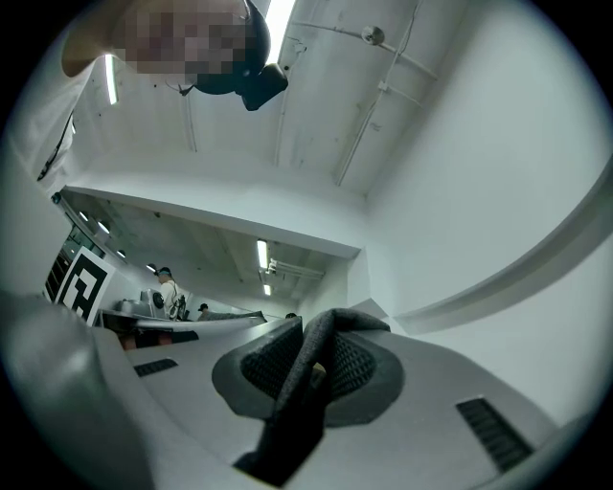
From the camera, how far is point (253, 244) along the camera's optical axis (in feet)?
10.97

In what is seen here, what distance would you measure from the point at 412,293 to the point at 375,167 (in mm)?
1529

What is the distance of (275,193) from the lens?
1.59 m

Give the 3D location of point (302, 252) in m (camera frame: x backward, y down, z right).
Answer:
(-3.328, 0.150, -0.120)

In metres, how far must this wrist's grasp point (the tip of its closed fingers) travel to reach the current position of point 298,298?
5.52

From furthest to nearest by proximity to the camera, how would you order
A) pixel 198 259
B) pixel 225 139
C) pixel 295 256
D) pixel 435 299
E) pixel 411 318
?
pixel 198 259 → pixel 295 256 → pixel 225 139 → pixel 411 318 → pixel 435 299

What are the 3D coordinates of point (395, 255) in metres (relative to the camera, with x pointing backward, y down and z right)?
(-1.129, 0.080, 0.749)

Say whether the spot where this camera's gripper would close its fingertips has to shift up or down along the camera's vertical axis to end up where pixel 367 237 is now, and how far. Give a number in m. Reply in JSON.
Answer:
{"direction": "up", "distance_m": 0.139}

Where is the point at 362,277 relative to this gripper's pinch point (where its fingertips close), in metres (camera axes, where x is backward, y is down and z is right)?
(-1.145, 0.232, 0.506)

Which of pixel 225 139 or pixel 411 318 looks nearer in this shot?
pixel 411 318

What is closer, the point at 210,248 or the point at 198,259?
the point at 210,248

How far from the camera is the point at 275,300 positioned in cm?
521.5

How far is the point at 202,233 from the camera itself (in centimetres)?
331.7

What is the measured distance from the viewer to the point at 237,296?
4.93 m

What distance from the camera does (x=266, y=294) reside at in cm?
504.7

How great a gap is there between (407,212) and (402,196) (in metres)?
0.19

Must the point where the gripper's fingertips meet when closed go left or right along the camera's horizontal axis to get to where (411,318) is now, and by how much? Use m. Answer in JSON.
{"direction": "right", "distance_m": 0.809}

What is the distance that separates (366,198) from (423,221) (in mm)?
1152

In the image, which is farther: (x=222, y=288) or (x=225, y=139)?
(x=222, y=288)

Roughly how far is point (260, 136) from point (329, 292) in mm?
2791

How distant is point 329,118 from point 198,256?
5.41 m

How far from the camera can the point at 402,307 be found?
886 mm

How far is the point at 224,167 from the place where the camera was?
169.0cm

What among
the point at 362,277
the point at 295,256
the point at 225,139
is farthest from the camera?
the point at 295,256

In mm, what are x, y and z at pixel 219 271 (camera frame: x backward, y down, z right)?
(-5016, 982, -3348)

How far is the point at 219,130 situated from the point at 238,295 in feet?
16.57

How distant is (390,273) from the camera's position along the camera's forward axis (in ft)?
3.70
